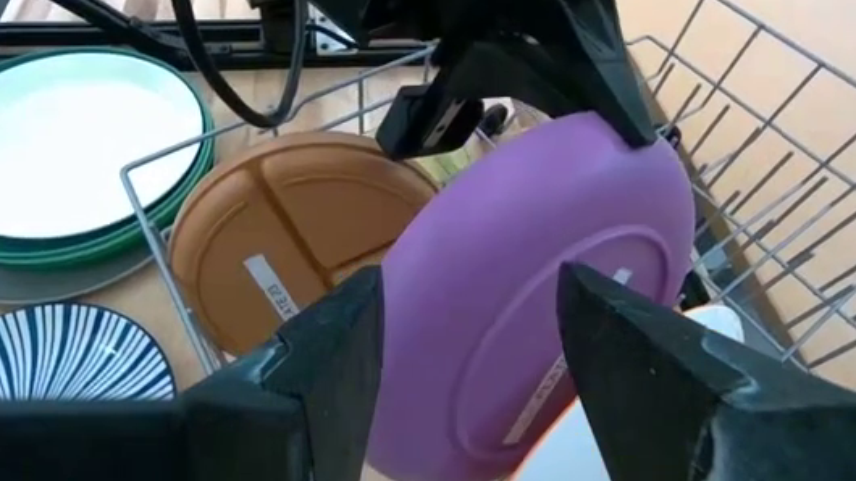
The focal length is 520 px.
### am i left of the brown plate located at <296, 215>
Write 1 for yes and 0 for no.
0

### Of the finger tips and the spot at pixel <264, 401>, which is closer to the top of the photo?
the finger tips

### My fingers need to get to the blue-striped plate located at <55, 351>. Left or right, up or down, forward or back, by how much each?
0.298 metres to the left, 0.196 metres down, 0.247 metres forward

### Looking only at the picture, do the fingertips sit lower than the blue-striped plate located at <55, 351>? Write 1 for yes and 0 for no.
0

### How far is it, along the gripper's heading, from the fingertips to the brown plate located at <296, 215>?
0.186 metres

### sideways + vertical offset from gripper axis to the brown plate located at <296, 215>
0.082 metres to the left, 0.056 metres down

